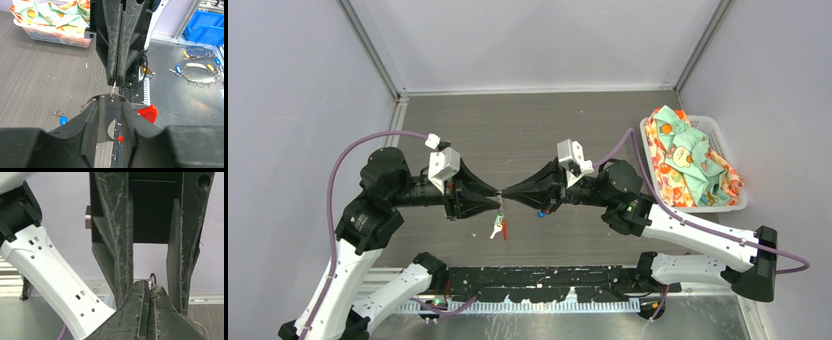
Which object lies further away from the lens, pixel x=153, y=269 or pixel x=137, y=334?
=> Pixel x=153, y=269.
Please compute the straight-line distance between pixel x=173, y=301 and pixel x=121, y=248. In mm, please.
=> 41 mm.
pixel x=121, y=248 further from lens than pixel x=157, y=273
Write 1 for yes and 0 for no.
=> 0
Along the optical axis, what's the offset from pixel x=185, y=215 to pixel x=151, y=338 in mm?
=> -87 mm.
